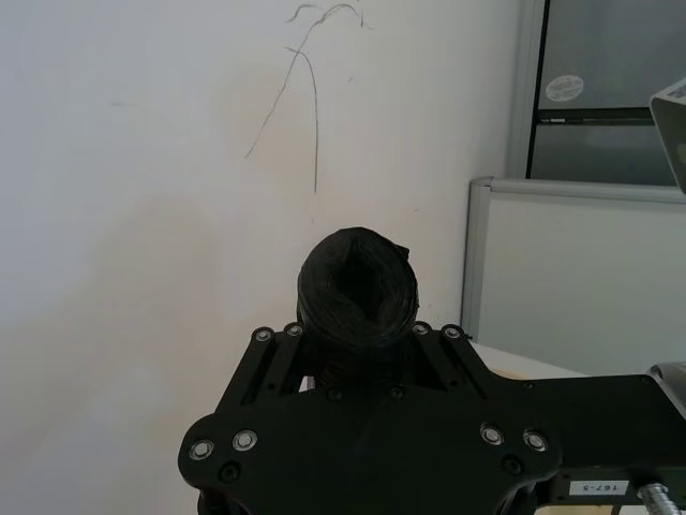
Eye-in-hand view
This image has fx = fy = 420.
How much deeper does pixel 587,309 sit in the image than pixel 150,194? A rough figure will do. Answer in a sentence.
Taking pixel 150,194 as the reference, pixel 587,309 is farther away by 52 cm.

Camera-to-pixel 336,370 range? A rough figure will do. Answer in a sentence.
Seen from the camera, pixel 336,370 lies at a depth of 14 cm.

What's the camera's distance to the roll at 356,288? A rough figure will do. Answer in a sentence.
Seen from the camera, the roll at 356,288 lies at a depth of 15 cm.

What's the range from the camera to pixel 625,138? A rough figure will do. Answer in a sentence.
Looking through the camera, pixel 625,138 is about 102 cm away.

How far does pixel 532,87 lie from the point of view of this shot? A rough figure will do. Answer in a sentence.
The picture puts pixel 532,87 at a depth of 98 cm.

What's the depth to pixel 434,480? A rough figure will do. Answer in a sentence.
From where the picture was taken, pixel 434,480 is about 10 cm away.

